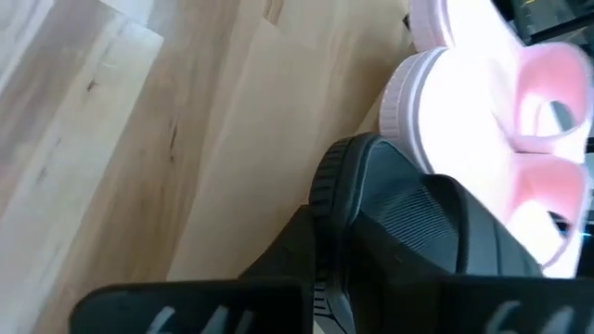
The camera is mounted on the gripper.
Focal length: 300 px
Q: How far is the spot at (x=161, y=51) from me, looking through this camera (m)?
A: 0.155
Q: What depth does the camera see the spot at (x=443, y=257) at (m)?
A: 0.114
Q: If you measured straight from the black slide at pixel (x=422, y=231) to the spot at (x=14, y=135) with a ruler, what would you get (m)?
A: 0.166
Q: At what distance from the camera does the black slide at pixel (x=422, y=231) appear (m)?
A: 0.113
Q: How distant is the spot at (x=118, y=38) from the spot at (x=161, y=51) (m)?
A: 0.020
Q: The spot at (x=534, y=121) or the spot at (x=14, y=135): which one is farther away from the camera?
A: spot at (x=534, y=121)
Q: Of the spot at (x=346, y=84) and the spot at (x=443, y=116), which has the smaller depth?
A: spot at (x=443, y=116)
Q: Need depth of the spot at (x=118, y=38) from the camera. [m]
A: 0.144
